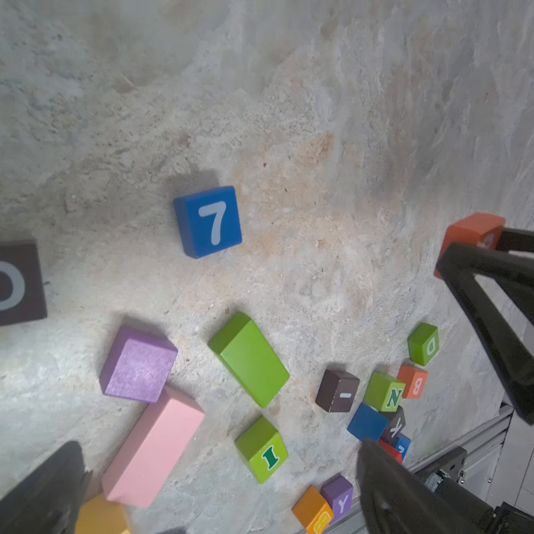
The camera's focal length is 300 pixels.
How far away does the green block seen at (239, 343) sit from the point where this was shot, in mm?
177 mm
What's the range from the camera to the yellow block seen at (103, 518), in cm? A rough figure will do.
15 cm
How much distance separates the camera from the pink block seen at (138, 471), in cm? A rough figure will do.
16 cm
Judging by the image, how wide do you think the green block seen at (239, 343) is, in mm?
28 mm
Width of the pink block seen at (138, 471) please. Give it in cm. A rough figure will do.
3 cm
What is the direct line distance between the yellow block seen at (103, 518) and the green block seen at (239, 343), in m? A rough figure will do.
0.11 m
